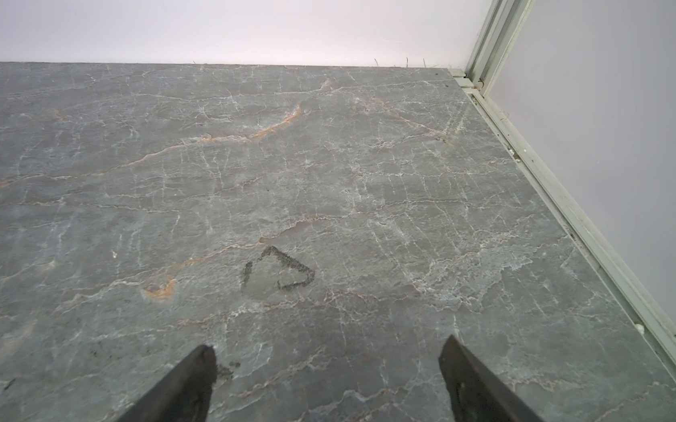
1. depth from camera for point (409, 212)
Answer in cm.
Somewhere near 22.7 cm.
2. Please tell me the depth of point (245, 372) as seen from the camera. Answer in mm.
Estimated at 149 mm.
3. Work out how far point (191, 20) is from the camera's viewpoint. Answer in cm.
It's roughly 34.6 cm from the lens.
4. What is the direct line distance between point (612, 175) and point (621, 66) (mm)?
My estimate is 93 mm.
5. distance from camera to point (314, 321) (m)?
It's roughly 0.169 m from the lens.
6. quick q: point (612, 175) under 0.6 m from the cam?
Yes
